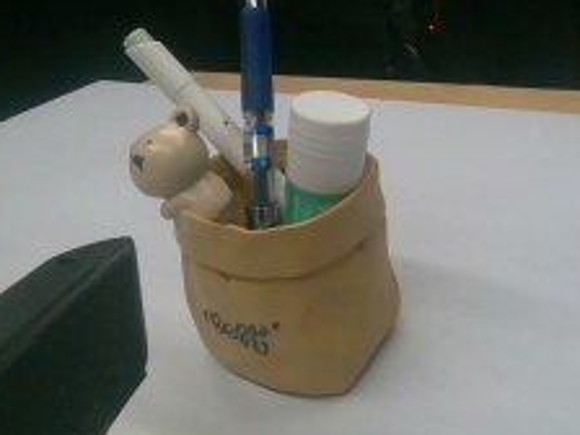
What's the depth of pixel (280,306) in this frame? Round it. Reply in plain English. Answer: The range from the camera to pixel (280,306) is 19 cm.
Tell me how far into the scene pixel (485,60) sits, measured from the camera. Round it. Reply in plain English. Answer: Along the camera's viewing axis, pixel (485,60) is 190 cm out.
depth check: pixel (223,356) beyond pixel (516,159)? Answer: No.
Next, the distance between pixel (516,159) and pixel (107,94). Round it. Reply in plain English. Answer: From pixel (516,159) to pixel (107,94) it is 48 cm.
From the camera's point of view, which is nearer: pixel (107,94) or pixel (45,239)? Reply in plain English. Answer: Between pixel (107,94) and pixel (45,239), the one more in the foreground is pixel (45,239).
